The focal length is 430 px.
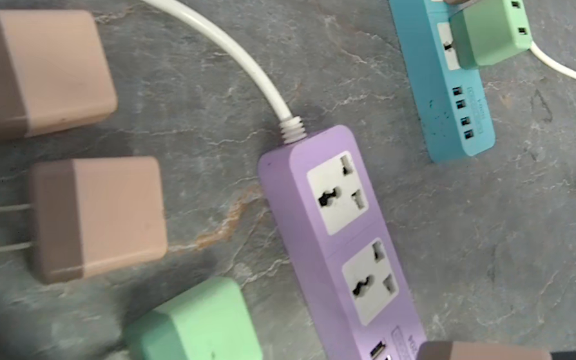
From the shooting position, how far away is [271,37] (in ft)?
0.844

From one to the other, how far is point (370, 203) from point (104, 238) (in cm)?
13.8

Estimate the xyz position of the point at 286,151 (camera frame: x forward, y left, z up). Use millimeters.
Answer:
(223, 0, 14)

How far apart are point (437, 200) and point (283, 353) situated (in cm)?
16.5

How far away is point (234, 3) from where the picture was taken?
24.5 centimetres

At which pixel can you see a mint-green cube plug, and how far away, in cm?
(194, 349), 18.7 cm

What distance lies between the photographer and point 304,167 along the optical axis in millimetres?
222

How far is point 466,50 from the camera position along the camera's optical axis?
30.6 centimetres

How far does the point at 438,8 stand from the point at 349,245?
18.6 cm

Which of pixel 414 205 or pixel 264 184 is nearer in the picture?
pixel 264 184

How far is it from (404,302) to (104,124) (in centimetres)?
18.2

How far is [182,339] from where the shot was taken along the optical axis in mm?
185

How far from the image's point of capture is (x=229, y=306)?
199 millimetres

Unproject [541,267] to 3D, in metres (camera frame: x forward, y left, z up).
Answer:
(0.409, -0.247, -0.079)

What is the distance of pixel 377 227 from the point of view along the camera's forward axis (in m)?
0.247

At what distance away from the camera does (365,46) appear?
30.3cm

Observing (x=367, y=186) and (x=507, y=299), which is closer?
(x=367, y=186)

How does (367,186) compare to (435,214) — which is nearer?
(367,186)
